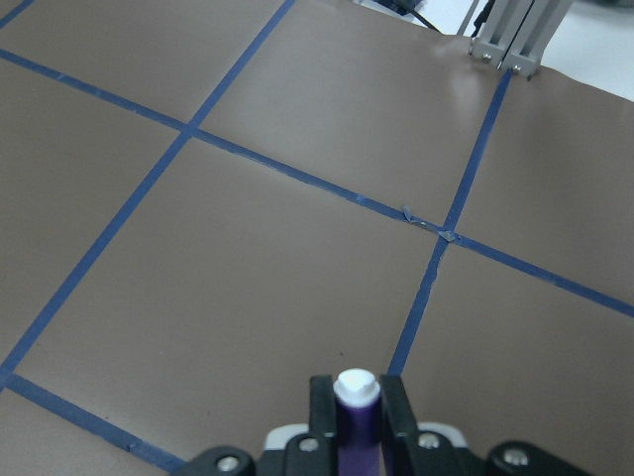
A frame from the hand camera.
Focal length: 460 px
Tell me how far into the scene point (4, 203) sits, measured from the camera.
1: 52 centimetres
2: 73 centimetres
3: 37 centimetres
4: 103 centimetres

3

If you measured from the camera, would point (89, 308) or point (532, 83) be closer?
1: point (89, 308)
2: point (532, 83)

1

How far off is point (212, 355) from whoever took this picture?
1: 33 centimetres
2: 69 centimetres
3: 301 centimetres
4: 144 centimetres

1

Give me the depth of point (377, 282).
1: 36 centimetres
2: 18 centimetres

1

